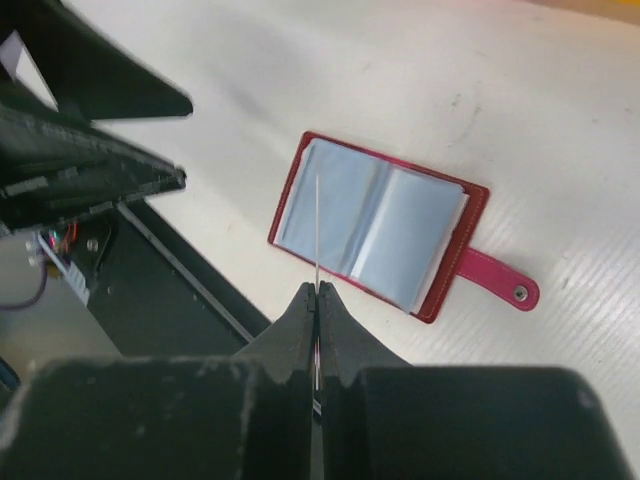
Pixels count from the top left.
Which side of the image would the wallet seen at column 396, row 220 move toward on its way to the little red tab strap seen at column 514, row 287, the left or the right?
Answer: Right.
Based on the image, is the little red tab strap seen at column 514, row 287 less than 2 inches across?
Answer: Yes.
